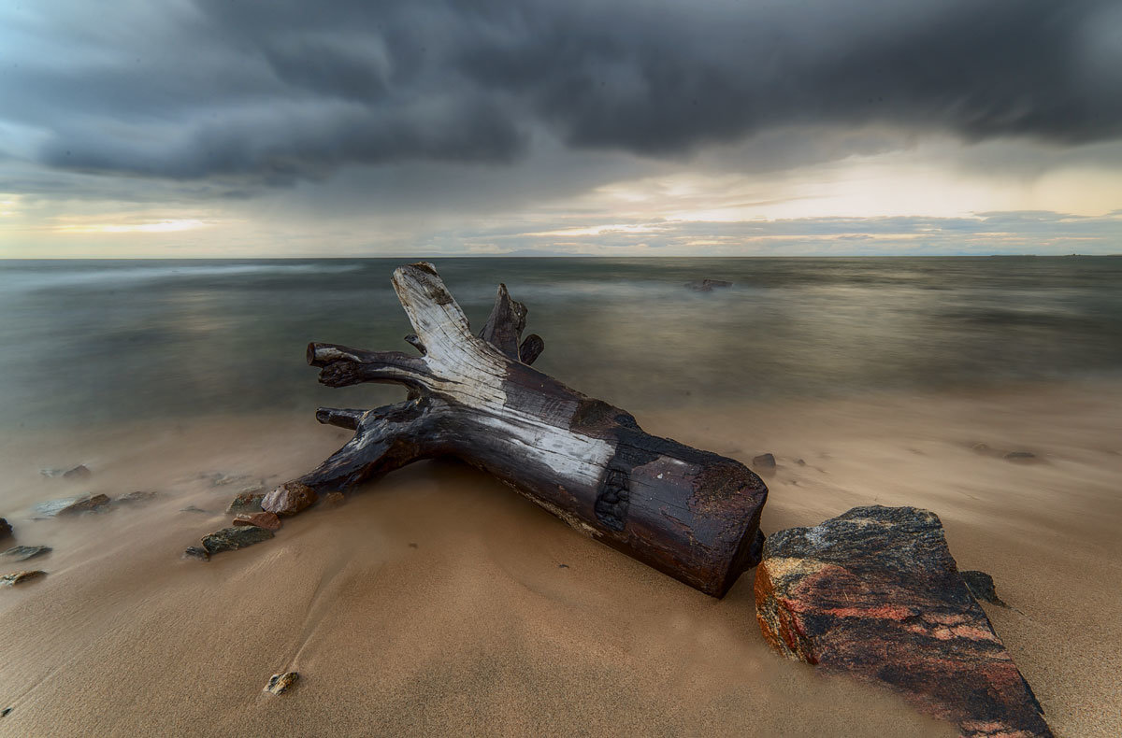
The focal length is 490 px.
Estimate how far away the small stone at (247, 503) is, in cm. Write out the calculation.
Opposite edges: (225, 511), (261, 506)
True span ≈ 26.3 cm
Span in pixels = √((261 - 225)² + (511 - 506)²) = 36 px
Depth = focal length · true span / span in pixels = 490 · 26.3 / 36 = 358.0 cm
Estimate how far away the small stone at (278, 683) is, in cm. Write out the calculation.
Opposite edges: (265, 685), (298, 679)
True span ≈ 13.7 cm
Span in pixels = √((298 - 265)² + (685 - 679)²) = 34 px
Depth = focal length · true span / span in pixels = 490 · 13.7 / 34 = 197.4 cm
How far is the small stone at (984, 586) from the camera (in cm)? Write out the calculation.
Opposite edges: (960, 572), (1009, 606)
True span ≈ 28.9 cm
Span in pixels = √((1009 - 960)² + (606 - 572)²) = 60 px
Depth = focal length · true span / span in pixels = 490 · 28.9 / 60 = 236.0 cm
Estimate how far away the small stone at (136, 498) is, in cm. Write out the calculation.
Opposite edges: (114, 501), (157, 493)
True span ≈ 35.6 cm
Span in pixels = √((157 - 114)² + (501 - 493)²) = 44 px
Depth = focal length · true span / span in pixels = 490 · 35.6 / 44 = 396.5 cm
